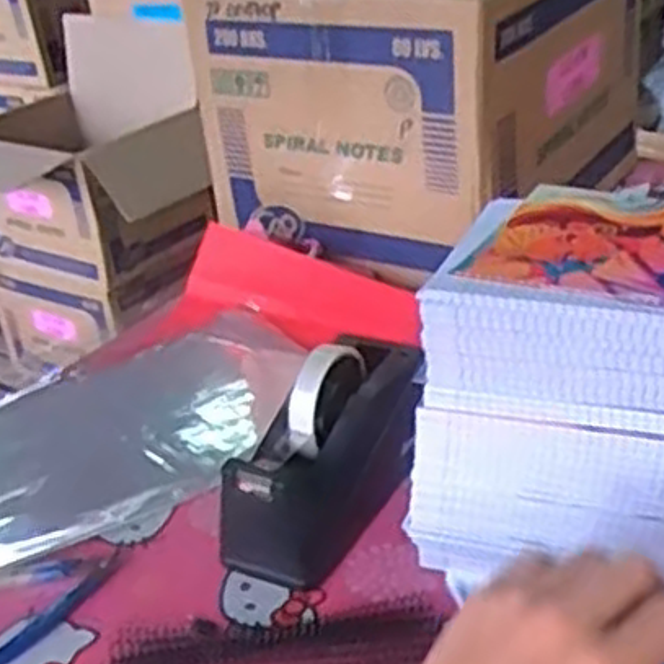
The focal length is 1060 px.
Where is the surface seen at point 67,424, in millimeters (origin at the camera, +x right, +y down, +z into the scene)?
(-252, 89, 1005)

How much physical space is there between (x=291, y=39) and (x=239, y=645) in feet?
2.077

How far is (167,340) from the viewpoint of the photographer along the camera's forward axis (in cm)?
109.7

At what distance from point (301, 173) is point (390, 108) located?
14.8cm

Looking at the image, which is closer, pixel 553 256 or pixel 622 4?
pixel 553 256

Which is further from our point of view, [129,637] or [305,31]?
[305,31]

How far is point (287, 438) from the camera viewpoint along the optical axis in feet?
2.441

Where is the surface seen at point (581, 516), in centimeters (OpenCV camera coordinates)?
(14.7, 10.8, 61.6)

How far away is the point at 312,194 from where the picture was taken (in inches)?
45.55

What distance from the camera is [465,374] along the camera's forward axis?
608mm

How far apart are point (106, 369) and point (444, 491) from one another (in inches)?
20.20

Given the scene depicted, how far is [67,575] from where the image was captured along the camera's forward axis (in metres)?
0.763

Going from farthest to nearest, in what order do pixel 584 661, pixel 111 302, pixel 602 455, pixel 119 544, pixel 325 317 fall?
1. pixel 111 302
2. pixel 325 317
3. pixel 119 544
4. pixel 602 455
5. pixel 584 661

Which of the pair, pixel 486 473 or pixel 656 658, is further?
pixel 486 473

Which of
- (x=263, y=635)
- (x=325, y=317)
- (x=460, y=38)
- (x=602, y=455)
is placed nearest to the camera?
(x=602, y=455)

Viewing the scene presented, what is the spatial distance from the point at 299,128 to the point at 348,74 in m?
0.090

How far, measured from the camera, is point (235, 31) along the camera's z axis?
43.92 inches

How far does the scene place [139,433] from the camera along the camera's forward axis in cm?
103.0

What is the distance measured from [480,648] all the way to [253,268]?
2.594 ft

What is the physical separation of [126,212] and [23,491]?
1464mm

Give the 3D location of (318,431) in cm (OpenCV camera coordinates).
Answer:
(-0.9, 7.2, 75.7)

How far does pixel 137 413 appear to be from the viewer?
3.420 feet

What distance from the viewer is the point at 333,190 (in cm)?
114.2
